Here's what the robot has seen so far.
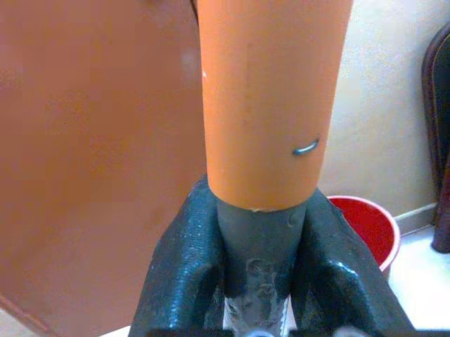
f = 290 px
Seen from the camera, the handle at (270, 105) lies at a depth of 5 cm.
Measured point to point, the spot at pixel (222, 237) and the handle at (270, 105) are 3 cm apart.
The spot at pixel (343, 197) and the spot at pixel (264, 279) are 78 cm apart.
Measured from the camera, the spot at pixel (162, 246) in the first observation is 6 cm away.
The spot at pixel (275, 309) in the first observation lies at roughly 8 cm from the camera.
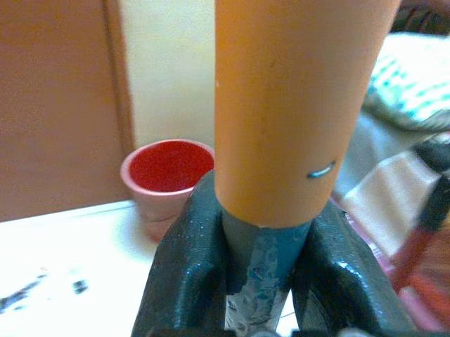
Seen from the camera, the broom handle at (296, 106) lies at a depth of 6 cm.
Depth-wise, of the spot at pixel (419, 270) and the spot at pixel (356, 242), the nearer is the spot at pixel (356, 242).
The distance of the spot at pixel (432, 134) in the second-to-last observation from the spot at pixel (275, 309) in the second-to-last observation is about 85 cm.
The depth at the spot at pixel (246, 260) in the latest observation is 7 cm.
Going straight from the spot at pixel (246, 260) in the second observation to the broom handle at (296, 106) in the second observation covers 4 cm.
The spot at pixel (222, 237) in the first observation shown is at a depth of 7 cm.
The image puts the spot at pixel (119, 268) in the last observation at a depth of 90 cm.
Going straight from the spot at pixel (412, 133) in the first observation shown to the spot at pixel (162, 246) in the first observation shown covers 89 cm.
